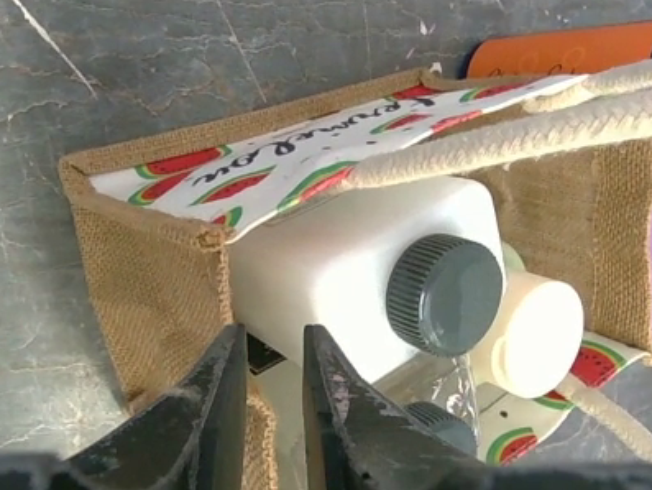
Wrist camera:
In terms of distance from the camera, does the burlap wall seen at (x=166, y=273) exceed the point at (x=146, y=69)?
No
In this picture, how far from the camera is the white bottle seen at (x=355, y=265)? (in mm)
Close to 184 mm.
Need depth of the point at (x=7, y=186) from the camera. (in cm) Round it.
Close to 27 cm.
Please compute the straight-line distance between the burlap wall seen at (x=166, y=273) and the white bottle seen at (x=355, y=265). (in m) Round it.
About 0.06 m.
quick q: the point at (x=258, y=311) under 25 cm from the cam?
Yes
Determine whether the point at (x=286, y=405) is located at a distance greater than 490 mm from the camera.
No
